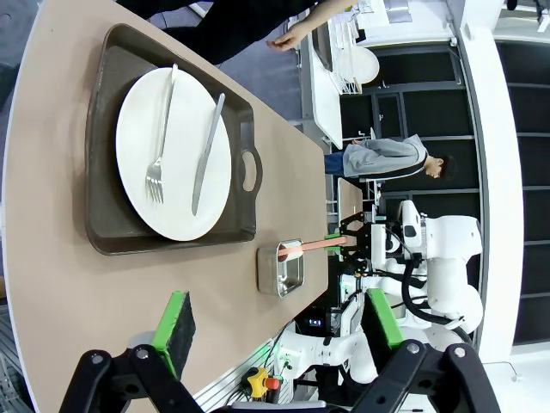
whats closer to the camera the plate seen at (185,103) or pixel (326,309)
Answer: The plate seen at (185,103)
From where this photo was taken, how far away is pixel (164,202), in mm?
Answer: 418 mm
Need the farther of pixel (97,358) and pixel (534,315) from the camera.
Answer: Pixel (534,315)
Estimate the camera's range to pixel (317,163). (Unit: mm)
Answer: 1193 mm
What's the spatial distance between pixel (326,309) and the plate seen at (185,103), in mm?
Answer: 2012 mm
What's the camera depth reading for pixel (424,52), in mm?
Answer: 3951 mm
